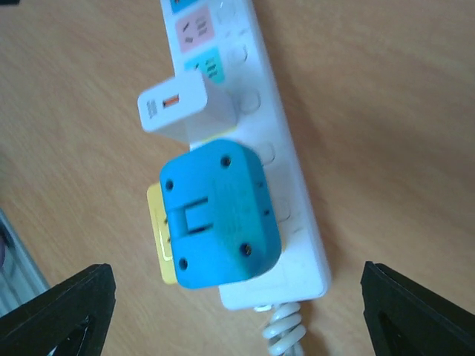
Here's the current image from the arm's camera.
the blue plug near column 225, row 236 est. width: 5.2 cm
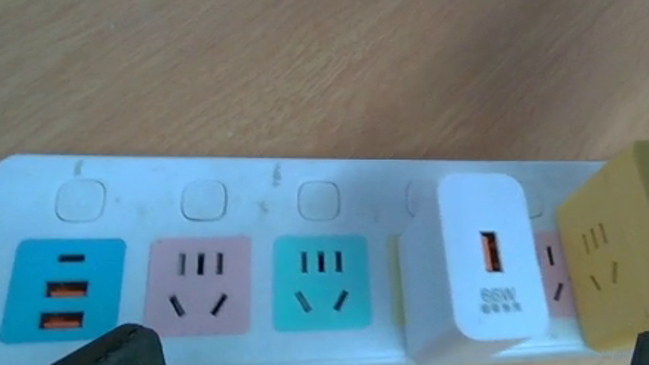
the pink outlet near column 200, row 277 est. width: 3.4 cm
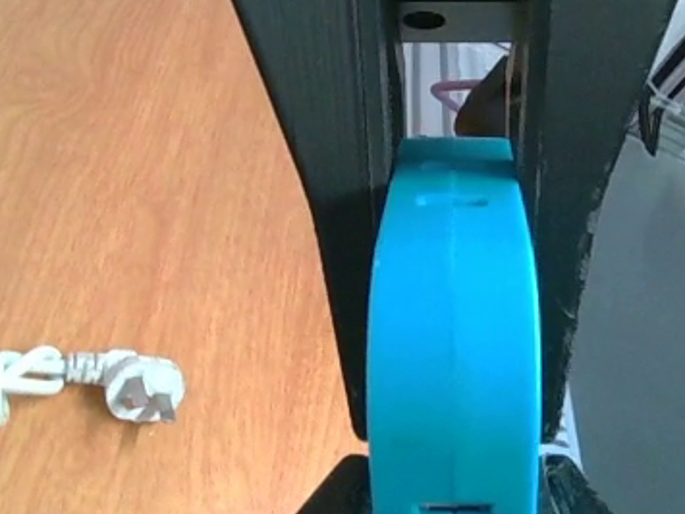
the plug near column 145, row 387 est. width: 3.4 cm
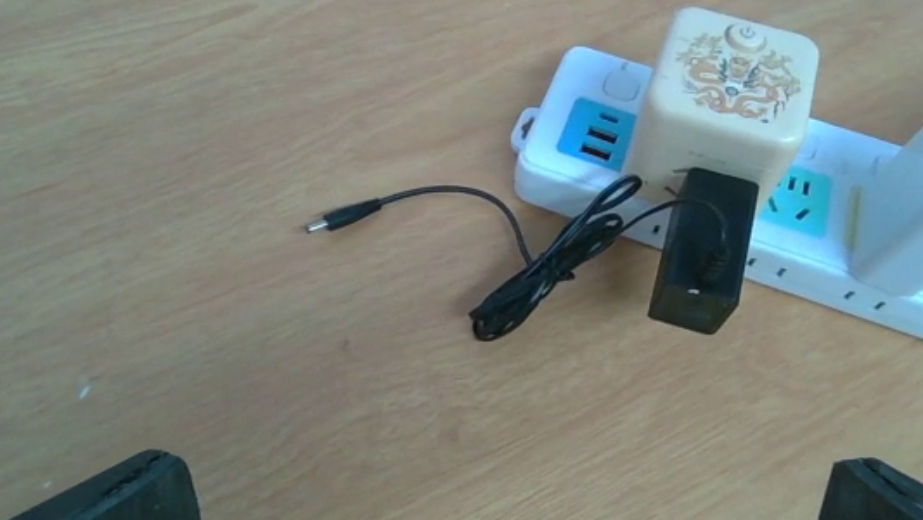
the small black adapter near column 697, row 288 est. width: 2.7 cm
